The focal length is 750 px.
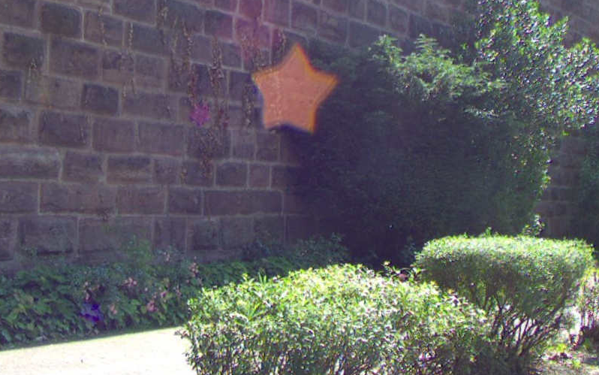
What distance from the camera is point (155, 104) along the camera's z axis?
9343 millimetres

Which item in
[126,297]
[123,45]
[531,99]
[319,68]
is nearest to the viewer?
[126,297]

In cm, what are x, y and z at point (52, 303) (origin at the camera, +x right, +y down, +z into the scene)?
(-226, 103, 657)

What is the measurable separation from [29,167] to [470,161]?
7222 mm

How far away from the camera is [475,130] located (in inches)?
494

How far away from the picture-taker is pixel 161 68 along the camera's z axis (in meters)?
9.41

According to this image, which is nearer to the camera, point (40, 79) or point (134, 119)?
point (40, 79)

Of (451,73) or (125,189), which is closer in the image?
(125,189)

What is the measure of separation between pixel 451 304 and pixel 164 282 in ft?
11.5

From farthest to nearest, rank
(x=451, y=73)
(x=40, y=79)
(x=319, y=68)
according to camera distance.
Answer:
(x=319, y=68)
(x=451, y=73)
(x=40, y=79)

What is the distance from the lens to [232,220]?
1055 centimetres

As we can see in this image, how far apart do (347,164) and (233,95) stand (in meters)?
1.96

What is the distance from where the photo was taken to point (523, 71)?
13.4 m

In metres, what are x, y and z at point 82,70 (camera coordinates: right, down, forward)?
(-2.51, -1.32, 8.40)

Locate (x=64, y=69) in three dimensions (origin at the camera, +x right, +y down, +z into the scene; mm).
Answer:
(-2656, -1309, 8211)

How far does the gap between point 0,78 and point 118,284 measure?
8.29 feet

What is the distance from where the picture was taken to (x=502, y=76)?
11729 millimetres

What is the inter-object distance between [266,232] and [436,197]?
2.66 meters

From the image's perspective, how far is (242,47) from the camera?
35.0 feet

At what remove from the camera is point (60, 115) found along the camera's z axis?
26.8ft

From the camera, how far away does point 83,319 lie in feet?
21.9

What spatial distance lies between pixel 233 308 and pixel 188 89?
309cm

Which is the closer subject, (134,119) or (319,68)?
(134,119)
